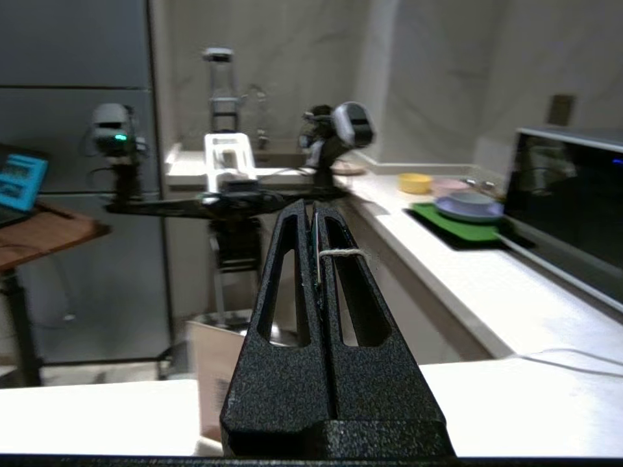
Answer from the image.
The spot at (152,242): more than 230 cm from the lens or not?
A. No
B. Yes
A. No

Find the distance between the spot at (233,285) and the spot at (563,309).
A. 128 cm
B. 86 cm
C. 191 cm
A. 128 cm

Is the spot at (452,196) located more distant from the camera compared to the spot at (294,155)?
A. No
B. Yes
A. No

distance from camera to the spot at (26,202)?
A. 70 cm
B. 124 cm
B. 124 cm

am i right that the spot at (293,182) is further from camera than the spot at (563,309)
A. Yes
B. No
A. Yes

